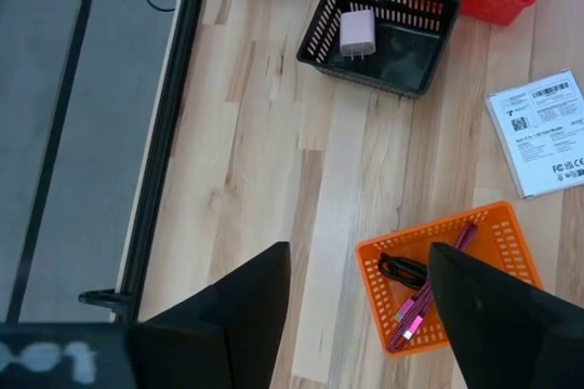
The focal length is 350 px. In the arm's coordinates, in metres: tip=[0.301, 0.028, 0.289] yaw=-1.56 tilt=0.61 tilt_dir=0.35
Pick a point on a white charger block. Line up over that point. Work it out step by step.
White charger block: at (357, 22)
Going straight down, the gripper lands at: (400, 270)
Offset right in the picture ≈ -0.036 m
Offset up in the picture ≈ 0.292 m
Picture right, in the arm's axes = (cos(yaw), sin(yaw)) = (cos(-1.56), sin(-1.56)) = (0.011, -1.000)
Picture up, in the arm's axes = (-sin(yaw), cos(yaw)) = (1.000, 0.011)
Move = offset right × picture right + offset up × picture up = -0.036 × (0.011, -1.000) + 0.292 × (1.000, 0.011) = (0.292, 0.039) m
Target = tip + move = (0.301, 0.028) + (0.292, 0.039) = (0.593, 0.067) m
Length of the move = √(0.292² + 0.039²) = 0.295 m
Lined up already (within 0.02 m)? 0.295 ≥ 0.02, so no
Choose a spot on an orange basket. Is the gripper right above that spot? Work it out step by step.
Orange basket: at (499, 246)
Going straight down, the gripper lands at: (400, 270)
Offset right in the picture ≈ 0.102 m
Offset up in the picture ≈ 0.024 m
Picture right, in the arm's axes = (cos(yaw), sin(yaw)) = (cos(-1.56), sin(-1.56)) = (0.011, -1.000)
Picture up, in the arm's axes = (-sin(yaw), cos(yaw)) = (1.000, 0.011)
Move = offset right × picture right + offset up × picture up = 0.102 × (0.011, -1.000) + 0.024 × (1.000, 0.011) = (0.025, -0.102) m
Target = tip + move = (0.301, 0.028) + (0.025, -0.102) = (0.326, -0.074) m
Length of the move = √(0.025² + (-0.102)²) = 0.105 m
Lined up (within 0.02 m)? 0.105 ≥ 0.02, so no
